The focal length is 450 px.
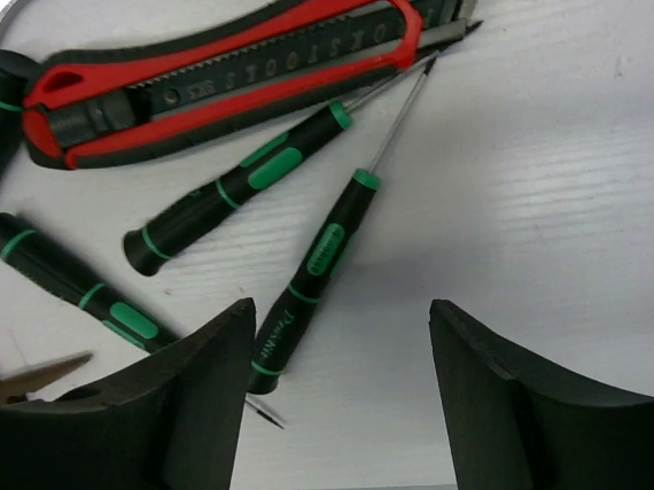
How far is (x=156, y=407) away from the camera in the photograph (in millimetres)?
75

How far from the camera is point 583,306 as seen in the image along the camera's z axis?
15.7 cm

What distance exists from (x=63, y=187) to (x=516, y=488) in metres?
0.187

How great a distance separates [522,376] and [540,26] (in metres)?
0.108

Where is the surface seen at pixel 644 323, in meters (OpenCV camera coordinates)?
(0.113, 0.028, 0.155)

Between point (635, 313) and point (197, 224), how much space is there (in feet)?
0.524

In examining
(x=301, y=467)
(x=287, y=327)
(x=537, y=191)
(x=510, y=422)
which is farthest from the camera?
(x=301, y=467)

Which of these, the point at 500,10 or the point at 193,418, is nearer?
the point at 193,418

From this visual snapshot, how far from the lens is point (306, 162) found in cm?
16.1

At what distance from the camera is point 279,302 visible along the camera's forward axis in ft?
0.560

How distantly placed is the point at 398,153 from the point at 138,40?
0.099 m

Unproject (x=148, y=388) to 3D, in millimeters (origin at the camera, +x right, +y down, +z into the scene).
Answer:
(-32, 26, 81)

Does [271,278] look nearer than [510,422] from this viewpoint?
No

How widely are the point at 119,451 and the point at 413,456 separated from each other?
0.515ft

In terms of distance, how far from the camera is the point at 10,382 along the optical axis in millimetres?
218

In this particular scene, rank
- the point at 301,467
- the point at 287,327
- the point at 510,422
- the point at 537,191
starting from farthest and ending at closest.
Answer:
the point at 301,467, the point at 287,327, the point at 537,191, the point at 510,422

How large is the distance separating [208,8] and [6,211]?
0.122 m

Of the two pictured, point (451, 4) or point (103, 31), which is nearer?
point (451, 4)

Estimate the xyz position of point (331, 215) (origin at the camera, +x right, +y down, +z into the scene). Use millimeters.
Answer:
(2, -10, 159)

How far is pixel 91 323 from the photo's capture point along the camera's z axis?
0.666ft

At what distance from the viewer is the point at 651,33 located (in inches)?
5.04

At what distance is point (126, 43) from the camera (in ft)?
0.527

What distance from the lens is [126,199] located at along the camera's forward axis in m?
0.180
